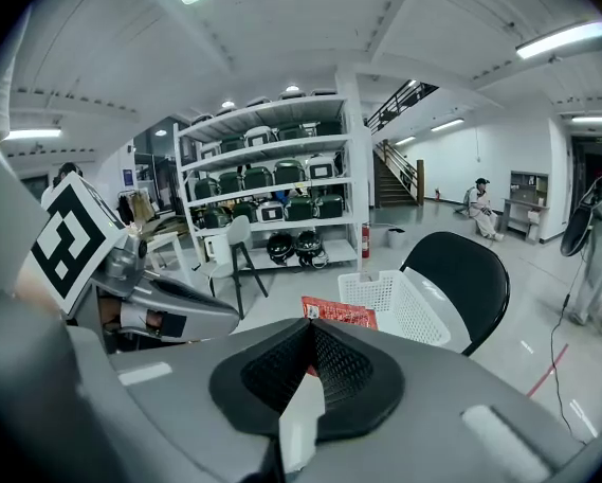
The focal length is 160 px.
how far is the spot at (292, 138) from the basket @ (398, 303) in real life
[m] Digits only.
=> 1.66
how far is the spot at (183, 199) from the spot at (268, 282) in real life
[m] Digits only.
=> 1.37
how far is the spot at (224, 244) from the spot at (445, 235) in real life
[m] Digits only.
=> 1.47
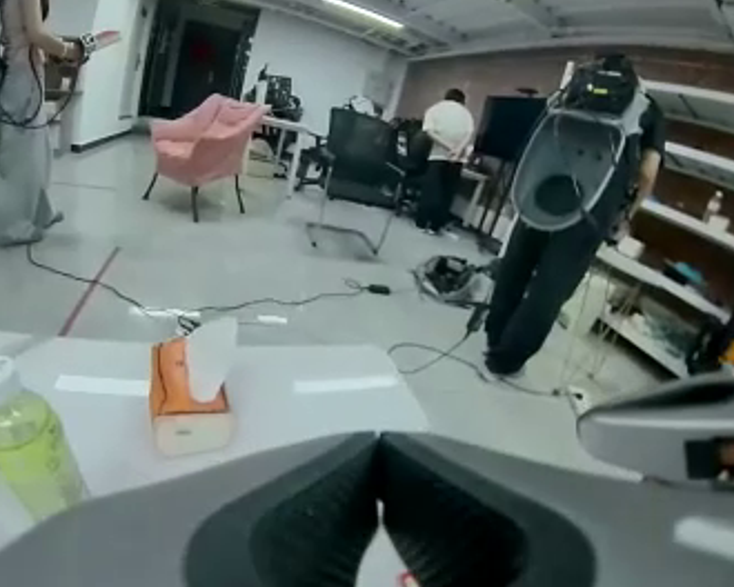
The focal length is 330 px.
how far is the spot at (385, 319) from the tissue box @ (187, 399) in real life
[m] Digits only.
=> 1.33
how far is the spot at (330, 216) from the spot at (365, 408) in real life
[m] Digits only.
=> 2.66
how far is the spot at (657, 408) from the spot at (483, 203) in real life
[m] Digits only.
=> 4.09
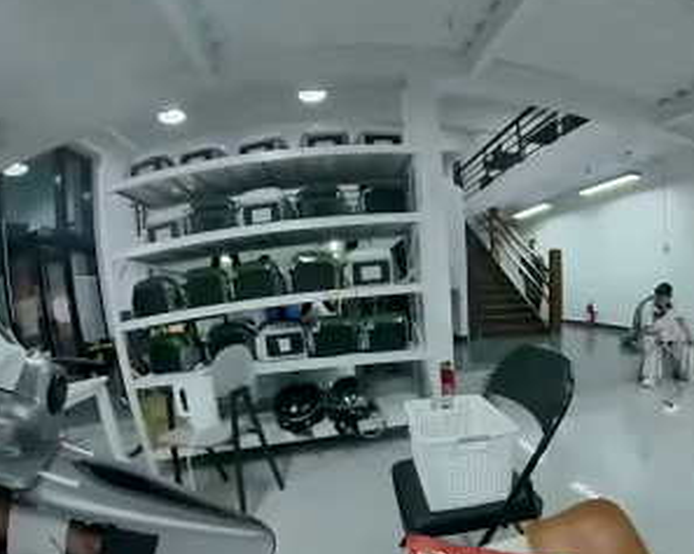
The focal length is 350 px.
how far is the bowl @ (599, 543) from the spot at (671, 239) in real life
[m] Digits only.
=> 5.03
how far is the spot at (414, 471) from the spot at (435, 92) in real life
[m] Digits only.
=> 2.65
how far is the spot at (671, 319) from the spot at (267, 370) in real life
[m] Digits only.
=> 3.81
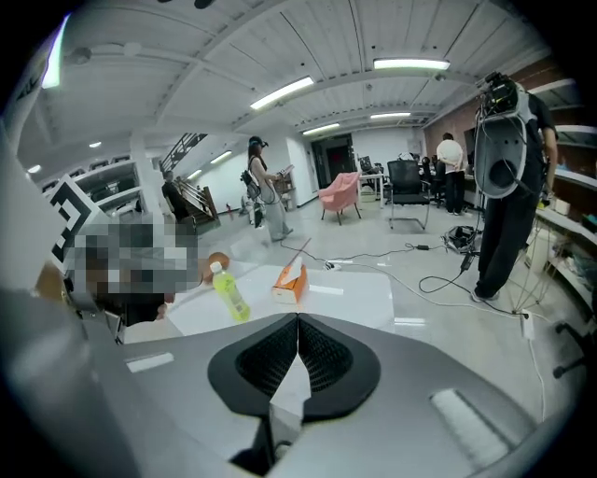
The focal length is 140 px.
how far is the bottle @ (229, 292) from the tissue box @ (292, 284) in real life
[m] Digits only.
=> 0.20
how far is the spot at (222, 156) from the spot at (254, 134) in real life
[m] Digits only.
=> 1.43
how far is the spot at (384, 287) from the spot at (218, 243) in real life
[m] Digits only.
=> 3.17
